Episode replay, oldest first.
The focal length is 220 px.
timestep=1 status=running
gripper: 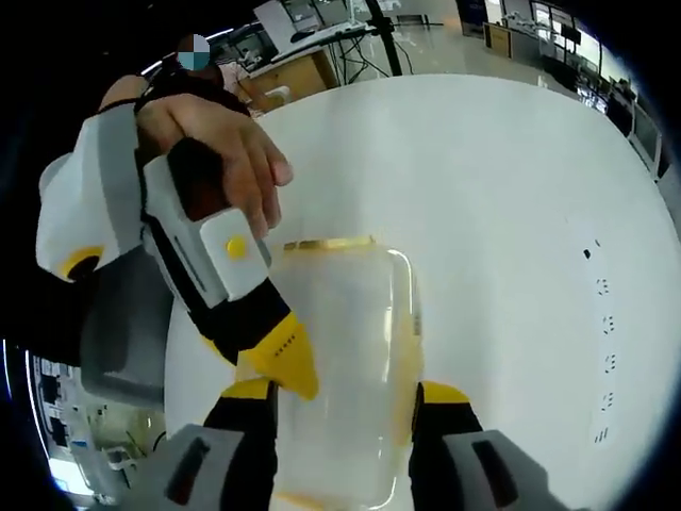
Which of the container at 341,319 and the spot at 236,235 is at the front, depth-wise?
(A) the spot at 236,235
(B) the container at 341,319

A

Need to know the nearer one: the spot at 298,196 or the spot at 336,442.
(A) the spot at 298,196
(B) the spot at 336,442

B

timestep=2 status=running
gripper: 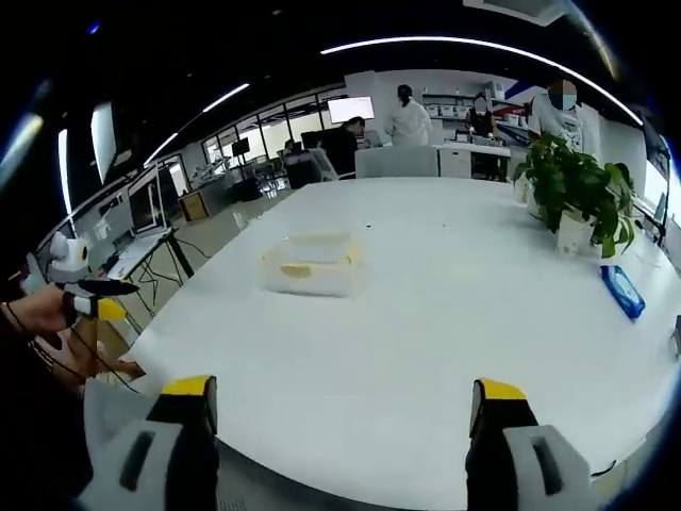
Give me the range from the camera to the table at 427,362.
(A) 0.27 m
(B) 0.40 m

A

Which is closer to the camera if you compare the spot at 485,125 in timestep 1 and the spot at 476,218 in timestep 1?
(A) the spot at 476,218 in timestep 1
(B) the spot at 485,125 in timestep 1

A

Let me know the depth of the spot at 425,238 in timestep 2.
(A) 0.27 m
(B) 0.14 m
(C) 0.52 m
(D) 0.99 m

C

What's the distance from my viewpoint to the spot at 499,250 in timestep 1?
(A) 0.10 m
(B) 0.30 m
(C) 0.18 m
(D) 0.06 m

C

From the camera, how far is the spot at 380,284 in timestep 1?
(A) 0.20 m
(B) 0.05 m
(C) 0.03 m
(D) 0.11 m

A

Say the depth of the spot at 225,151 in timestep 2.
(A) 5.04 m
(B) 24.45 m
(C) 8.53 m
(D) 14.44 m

A

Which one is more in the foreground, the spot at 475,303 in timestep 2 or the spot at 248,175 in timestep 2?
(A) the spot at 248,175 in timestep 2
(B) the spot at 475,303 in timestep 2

B

